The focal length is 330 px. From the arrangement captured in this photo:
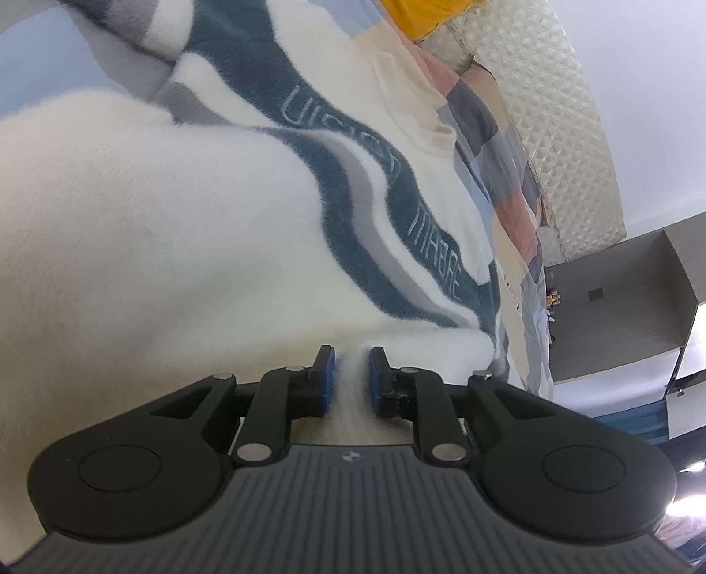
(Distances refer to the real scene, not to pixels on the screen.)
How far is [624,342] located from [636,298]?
0.291m

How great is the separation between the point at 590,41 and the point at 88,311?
1437 mm

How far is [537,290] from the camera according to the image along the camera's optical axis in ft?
3.299

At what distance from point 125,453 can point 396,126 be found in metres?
0.431

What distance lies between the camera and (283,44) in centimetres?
24.4

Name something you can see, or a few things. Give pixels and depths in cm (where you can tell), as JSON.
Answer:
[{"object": "bed", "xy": [494, 146], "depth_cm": 76.3}, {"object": "cream sweater", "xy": [185, 247]}]

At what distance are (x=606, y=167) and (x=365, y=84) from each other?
1.179m

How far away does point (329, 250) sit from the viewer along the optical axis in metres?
0.222

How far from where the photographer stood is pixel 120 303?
0.341ft

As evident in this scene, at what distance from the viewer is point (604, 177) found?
1.003m

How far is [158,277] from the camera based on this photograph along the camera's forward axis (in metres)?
0.116

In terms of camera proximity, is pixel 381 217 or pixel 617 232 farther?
pixel 617 232

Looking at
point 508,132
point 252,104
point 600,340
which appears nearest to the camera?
point 252,104

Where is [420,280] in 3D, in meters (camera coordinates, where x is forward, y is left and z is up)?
(0.335, -0.067, -0.004)

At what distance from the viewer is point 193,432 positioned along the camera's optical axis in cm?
6.2

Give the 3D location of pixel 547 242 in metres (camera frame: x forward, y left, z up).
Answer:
(1.255, -0.838, 0.150)

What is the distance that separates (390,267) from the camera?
0.292 meters

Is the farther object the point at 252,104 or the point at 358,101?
the point at 358,101
